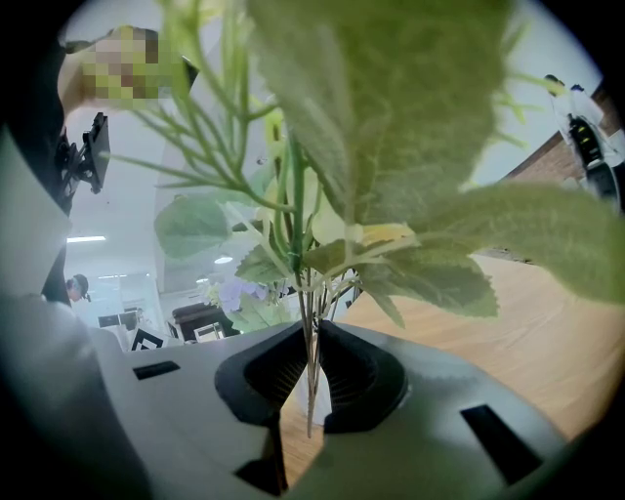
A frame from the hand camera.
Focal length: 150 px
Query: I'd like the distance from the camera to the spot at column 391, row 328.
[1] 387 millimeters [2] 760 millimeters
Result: [1]
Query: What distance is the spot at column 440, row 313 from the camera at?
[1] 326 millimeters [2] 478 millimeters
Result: [1]
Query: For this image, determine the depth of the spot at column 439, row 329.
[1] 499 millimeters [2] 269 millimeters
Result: [2]
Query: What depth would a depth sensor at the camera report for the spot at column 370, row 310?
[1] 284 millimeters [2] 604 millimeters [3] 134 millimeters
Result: [2]
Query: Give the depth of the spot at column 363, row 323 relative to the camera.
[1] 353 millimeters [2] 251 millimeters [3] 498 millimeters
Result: [3]
